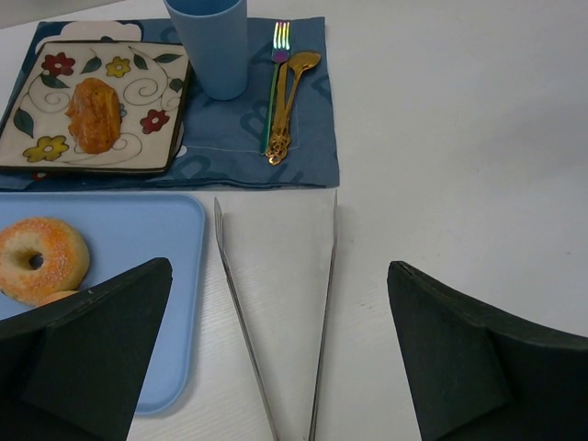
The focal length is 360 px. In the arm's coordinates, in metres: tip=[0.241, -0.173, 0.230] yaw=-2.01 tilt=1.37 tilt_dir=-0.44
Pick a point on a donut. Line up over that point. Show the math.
Donut: at (48, 238)
Going straight down, the gripper lands at: (279, 350)
Offset right in the picture ≈ -0.227 m
Offset up in the picture ≈ 0.095 m
Picture right, in the arm's axes = (cos(yaw), sin(yaw)) = (cos(-2.01), sin(-2.01)) = (-0.425, -0.905)
Picture up, in the arm's axes = (-sin(yaw), cos(yaw)) = (0.905, -0.425)
Move = offset right × picture right + offset up × picture up = -0.227 × (-0.425, -0.905) + 0.095 × (0.905, -0.425) = (0.182, 0.165) m
Target = tip + move = (0.241, -0.173) + (0.182, 0.165) = (0.423, -0.008) m
Length of the move = √(0.182² + 0.165²) = 0.246 m
Already lined up (within 0.02 m)? 0.246 ≥ 0.02, so no
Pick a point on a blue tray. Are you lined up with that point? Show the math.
Blue tray: at (127, 229)
Going straight down, the gripper lands at: (279, 350)
Offset right in the picture ≈ -0.168 m
Offset up in the picture ≈ 0.123 m
Picture right, in the arm's axes = (cos(yaw), sin(yaw)) = (cos(-2.01), sin(-2.01)) = (-0.425, -0.905)
Picture up, in the arm's axes = (-sin(yaw), cos(yaw)) = (0.905, -0.425)
Move = offset right × picture right + offset up × picture up = -0.168 × (-0.425, -0.905) + 0.123 × (0.905, -0.425) = (0.183, 0.100) m
Target = tip + move = (0.241, -0.173) + (0.183, 0.100) = (0.424, -0.073) m
Length of the move = √(0.183² + 0.100²) = 0.209 m
Lined up (within 0.02 m)? 0.209 ≥ 0.02, so no
